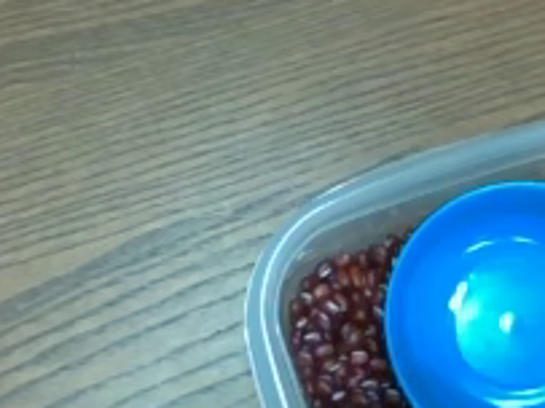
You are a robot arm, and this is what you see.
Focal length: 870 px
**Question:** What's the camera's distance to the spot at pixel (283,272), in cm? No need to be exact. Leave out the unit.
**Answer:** 28

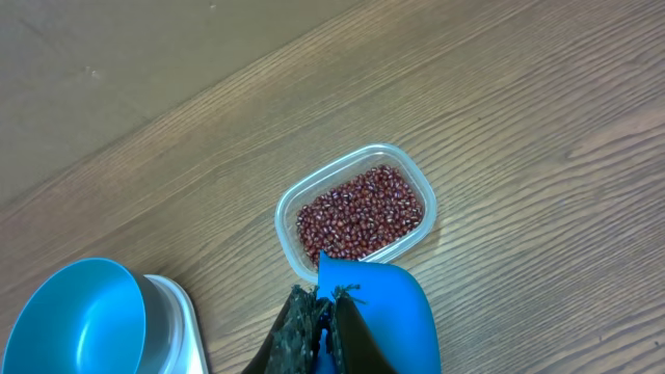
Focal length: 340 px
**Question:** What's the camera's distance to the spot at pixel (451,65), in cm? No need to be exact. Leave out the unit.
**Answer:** 46

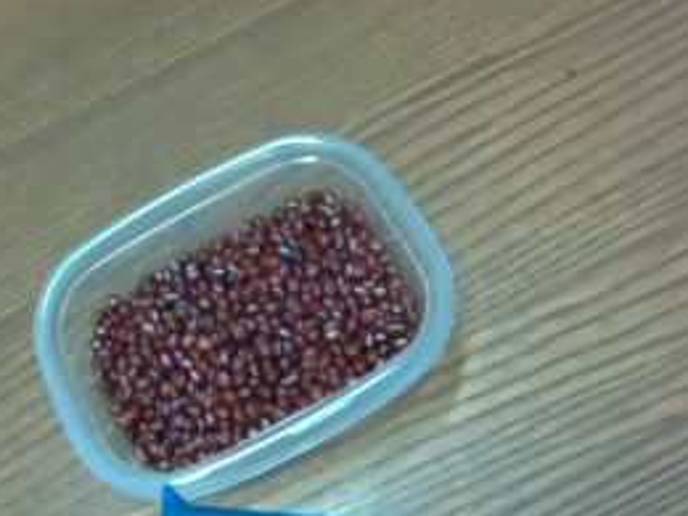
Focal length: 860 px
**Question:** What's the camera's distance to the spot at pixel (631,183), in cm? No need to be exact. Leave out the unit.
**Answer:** 42

